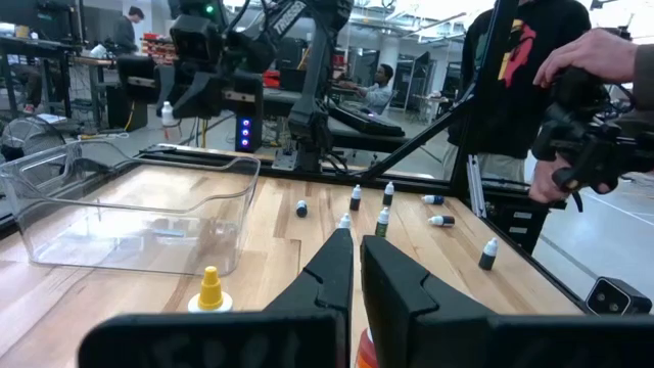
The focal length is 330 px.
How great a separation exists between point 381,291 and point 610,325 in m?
0.05

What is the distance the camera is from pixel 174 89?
367 millimetres

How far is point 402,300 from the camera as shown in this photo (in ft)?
0.21

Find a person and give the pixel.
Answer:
(598, 71)

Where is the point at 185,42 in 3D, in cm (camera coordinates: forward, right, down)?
(37.2, -16.4, -16.4)

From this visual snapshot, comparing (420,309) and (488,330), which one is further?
(420,309)

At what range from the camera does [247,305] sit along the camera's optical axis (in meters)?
0.32

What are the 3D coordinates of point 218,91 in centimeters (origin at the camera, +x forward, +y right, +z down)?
(39.5, -13.4, -11.5)

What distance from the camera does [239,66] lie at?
42.4 centimetres

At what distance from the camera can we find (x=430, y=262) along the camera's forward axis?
1.458 feet

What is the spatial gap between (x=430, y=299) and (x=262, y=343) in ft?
0.13

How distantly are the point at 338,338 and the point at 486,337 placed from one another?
1.7cm

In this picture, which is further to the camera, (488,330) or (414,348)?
(414,348)

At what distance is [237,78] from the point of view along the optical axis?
41.7cm

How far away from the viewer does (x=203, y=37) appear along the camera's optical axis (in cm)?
36.8

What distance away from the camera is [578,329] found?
35mm

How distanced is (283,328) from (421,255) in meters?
0.45

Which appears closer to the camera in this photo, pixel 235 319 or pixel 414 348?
pixel 235 319
